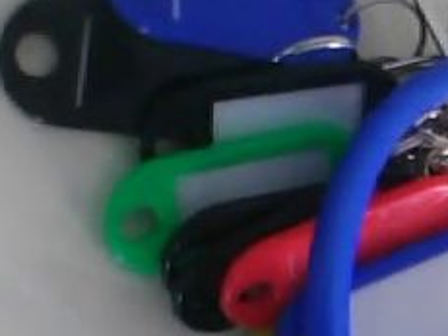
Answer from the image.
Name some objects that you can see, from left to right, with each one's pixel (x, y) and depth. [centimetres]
green key tag: [154, 199]; 15.5 cm
black key tag: [194, 278]; 15.6 cm
black key tag: [196, 113]; 15.5 cm

